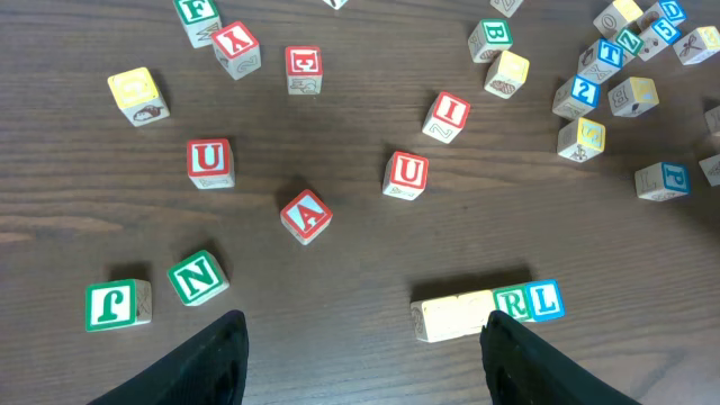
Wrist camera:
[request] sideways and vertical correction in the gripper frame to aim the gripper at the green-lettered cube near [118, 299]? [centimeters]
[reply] Left by 16.2 centimeters, then down by 9.2 centimeters
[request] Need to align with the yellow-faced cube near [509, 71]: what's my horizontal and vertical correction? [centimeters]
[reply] Right by 14.4 centimeters, then up by 3.1 centimeters
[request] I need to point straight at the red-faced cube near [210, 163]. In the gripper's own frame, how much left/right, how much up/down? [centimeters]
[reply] Left by 11.5 centimeters, then down by 2.3 centimeters
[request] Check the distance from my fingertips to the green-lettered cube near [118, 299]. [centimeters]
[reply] Approx. 22.1 centimeters
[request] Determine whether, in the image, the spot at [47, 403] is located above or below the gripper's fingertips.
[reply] Below
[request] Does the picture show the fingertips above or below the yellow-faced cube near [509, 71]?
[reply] Below
